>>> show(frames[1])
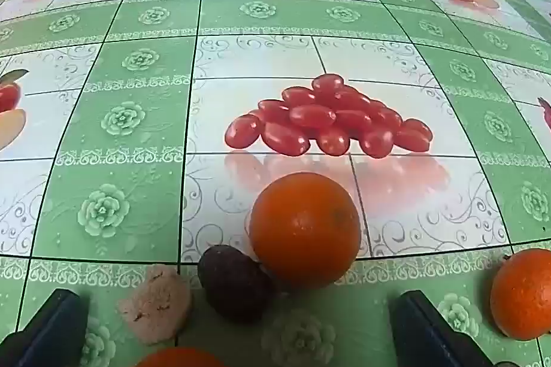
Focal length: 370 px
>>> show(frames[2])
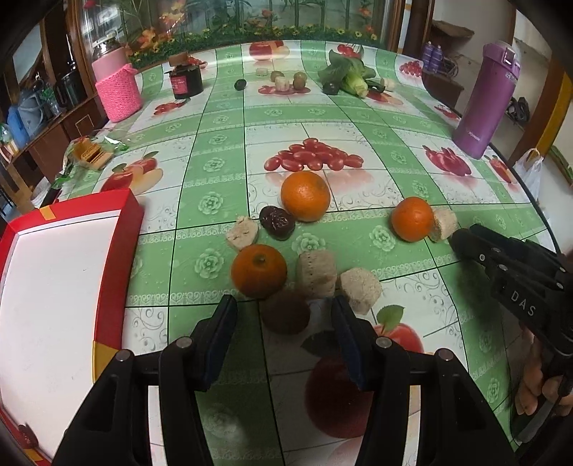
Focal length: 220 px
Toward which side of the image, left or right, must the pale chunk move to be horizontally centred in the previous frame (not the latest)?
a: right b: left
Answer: a: right
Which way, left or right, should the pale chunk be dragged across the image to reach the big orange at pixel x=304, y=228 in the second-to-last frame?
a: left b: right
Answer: b: right
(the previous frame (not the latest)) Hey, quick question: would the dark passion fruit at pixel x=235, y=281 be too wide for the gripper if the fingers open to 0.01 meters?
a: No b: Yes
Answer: b: Yes
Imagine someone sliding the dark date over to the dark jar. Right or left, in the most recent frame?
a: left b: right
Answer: a: left
